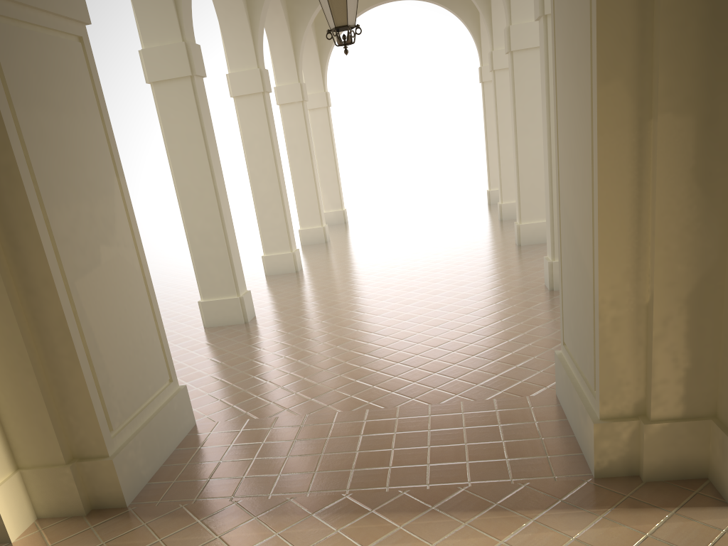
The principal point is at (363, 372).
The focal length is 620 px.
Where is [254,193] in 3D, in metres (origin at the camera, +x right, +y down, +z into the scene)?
(-2.25, -3.69, 12.86)

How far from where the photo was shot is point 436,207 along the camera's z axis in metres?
20.9

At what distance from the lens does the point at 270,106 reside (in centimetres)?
1249

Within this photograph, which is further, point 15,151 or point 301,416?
point 301,416

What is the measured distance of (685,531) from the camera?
12.0 ft

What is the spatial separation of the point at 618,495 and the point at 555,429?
105 centimetres

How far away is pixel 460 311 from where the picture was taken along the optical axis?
8745 mm

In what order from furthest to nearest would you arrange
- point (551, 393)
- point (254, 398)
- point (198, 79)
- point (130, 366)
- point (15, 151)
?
point (198, 79) → point (254, 398) → point (551, 393) → point (130, 366) → point (15, 151)

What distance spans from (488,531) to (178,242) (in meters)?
20.2

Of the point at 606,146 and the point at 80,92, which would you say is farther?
the point at 80,92

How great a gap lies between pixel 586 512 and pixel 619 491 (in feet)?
1.11

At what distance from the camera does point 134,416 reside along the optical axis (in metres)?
5.20

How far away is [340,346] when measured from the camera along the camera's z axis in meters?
7.97

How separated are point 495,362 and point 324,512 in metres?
3.06

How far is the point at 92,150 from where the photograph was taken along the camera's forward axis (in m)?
4.91

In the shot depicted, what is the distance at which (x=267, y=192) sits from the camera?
505 inches

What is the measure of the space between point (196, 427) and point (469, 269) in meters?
6.60

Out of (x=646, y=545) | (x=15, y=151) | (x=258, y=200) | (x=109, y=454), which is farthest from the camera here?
(x=258, y=200)

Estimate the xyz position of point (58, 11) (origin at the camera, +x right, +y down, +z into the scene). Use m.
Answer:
(-2.24, -2.65, 4.57)

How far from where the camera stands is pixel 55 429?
4.62 metres

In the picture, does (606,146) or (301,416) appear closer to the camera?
(606,146)

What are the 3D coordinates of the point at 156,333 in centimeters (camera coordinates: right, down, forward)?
(-190, -35, 568)

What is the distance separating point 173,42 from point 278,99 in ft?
25.1
